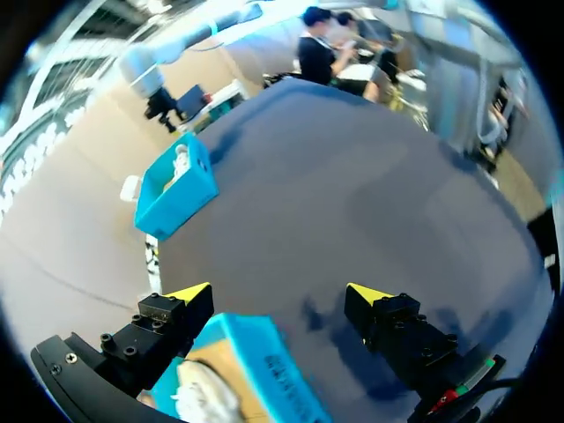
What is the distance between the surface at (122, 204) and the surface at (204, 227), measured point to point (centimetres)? 224.2 cm.
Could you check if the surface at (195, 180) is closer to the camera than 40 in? Yes.
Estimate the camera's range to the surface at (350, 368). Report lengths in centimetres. 22.5 cm.
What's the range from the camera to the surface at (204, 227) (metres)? 0.537 m.
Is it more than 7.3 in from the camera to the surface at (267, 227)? Yes.
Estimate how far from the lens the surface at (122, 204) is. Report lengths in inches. 70.8 in.
